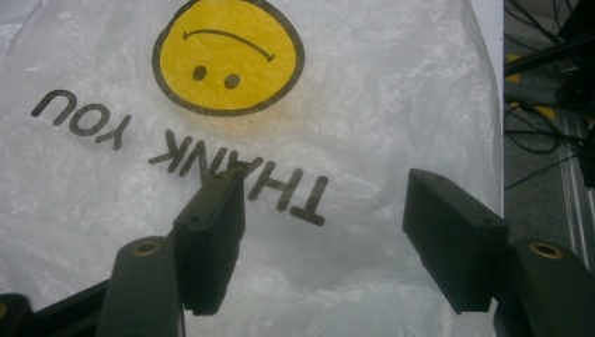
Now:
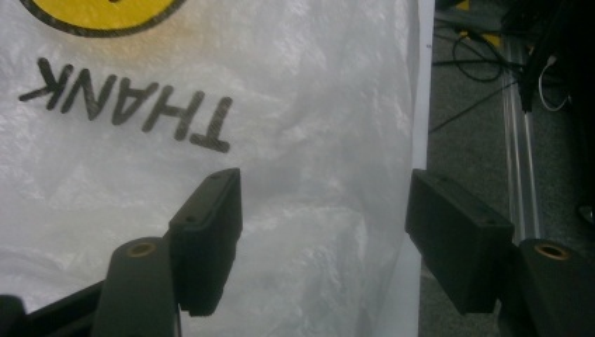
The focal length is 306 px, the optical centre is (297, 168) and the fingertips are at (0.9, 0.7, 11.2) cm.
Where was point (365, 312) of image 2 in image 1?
out of view
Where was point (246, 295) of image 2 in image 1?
out of view
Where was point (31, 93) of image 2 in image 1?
[157, 158]
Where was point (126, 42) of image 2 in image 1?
[237, 121]
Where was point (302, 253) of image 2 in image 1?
[392, 332]
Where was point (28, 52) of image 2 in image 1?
[159, 125]
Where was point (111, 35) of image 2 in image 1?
[225, 115]
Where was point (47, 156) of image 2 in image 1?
[164, 212]
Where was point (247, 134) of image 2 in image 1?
[341, 211]
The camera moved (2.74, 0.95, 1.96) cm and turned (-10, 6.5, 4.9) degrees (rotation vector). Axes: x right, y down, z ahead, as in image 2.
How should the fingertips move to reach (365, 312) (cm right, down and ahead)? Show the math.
In image 1: out of view, so can't triangulate
Depth by eye ≈ 14.4 cm
Right of the camera = (x - centre x) × depth / focal length = (365 - 297) × 14.4 / 306 = 3.2 cm
Down from the camera = (y - centre y) × depth / focal length = (312 - 168) × 14.4 / 306 = 6.8 cm
Offset = (right, down, depth) - fingertips = (3.2, 6.8, 14.4) - (0.9, 0.7, 11.2) = (2.3, 6.1, 3.2) cm
Is that point where the fingertips would close? no
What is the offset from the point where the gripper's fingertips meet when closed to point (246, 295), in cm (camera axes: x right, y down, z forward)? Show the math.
In image 1: out of view, so can't triangulate
Depth by eye ≈ 14.2 cm
Right of the camera = (x - centre x) × depth / focal length = (246 - 297) × 14.2 / 306 = -2.4 cm
Down from the camera = (y - centre y) × depth / focal length = (295 - 168) × 14.2 / 306 = 5.9 cm
Offset = (right, down, depth) - fingertips = (-2.4, 5.9, 14.2) - (0.9, 0.7, 11.2) = (-3.3, 5.2, 3.0) cm
Is that point where the fingertips would close? no
